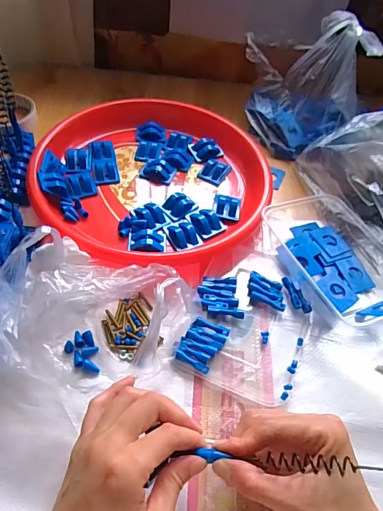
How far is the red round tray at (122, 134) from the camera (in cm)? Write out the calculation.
Edge pixels: (27, 182), (272, 182)
True size ≈ 31.4 cm
Size in the image = 272 - 27 = 245 px
Focal length ≈ 400 px
Depth = focal length * true size / size in the image = 400 * 31.4 / 245 = 51.3 cm
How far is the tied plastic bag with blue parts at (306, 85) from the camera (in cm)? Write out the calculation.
Edge pixels: (351, 12), (276, 156)
True size ≈ 22.5 cm
Size in the image = sqrt((351 - 276)^2 + (156 - 12)^2) = 162 px
Depth = focal length * true size / size in the image = 400 * 22.5 / 162 = 55.6 cm
